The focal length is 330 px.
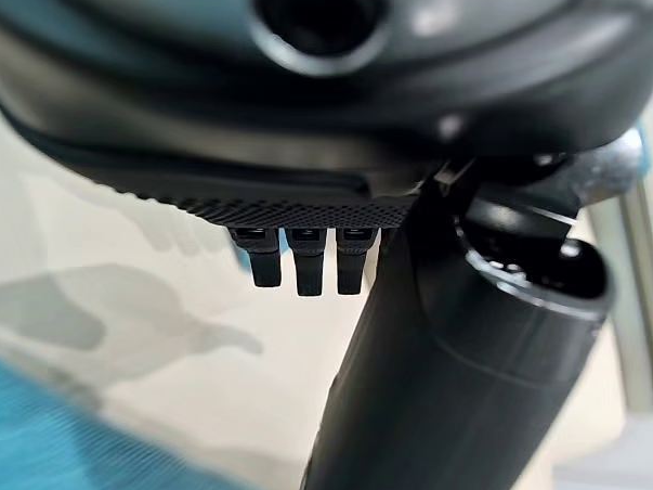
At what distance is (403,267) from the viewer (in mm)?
65

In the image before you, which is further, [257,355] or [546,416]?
[257,355]

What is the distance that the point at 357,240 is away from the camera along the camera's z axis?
0.433 feet

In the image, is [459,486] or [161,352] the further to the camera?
[161,352]

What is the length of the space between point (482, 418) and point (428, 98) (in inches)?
2.19

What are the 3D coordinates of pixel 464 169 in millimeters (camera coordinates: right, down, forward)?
(25, -14, 60)

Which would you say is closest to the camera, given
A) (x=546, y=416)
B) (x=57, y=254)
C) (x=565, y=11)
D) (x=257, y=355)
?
(x=565, y=11)

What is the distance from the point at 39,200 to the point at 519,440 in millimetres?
221

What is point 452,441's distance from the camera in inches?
2.40

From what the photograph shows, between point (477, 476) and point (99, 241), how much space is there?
8.16 inches

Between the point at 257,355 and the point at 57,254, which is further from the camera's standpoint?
the point at 257,355

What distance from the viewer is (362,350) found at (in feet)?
0.245

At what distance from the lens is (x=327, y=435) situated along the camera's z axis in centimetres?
8.3

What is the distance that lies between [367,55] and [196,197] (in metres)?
0.045

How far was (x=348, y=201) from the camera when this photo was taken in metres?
0.075

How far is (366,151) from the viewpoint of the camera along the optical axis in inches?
2.10

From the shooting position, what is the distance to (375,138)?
50mm

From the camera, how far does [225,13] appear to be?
0.041 meters

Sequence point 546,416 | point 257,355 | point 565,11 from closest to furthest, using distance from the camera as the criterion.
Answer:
point 565,11 → point 546,416 → point 257,355

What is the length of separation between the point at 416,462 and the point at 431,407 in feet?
0.047

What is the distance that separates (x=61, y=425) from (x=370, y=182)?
0.193 metres

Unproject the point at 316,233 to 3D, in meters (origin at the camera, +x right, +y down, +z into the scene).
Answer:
(-0.004, -0.004, 0.128)

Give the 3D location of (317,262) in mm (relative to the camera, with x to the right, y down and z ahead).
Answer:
(-4, 8, 150)
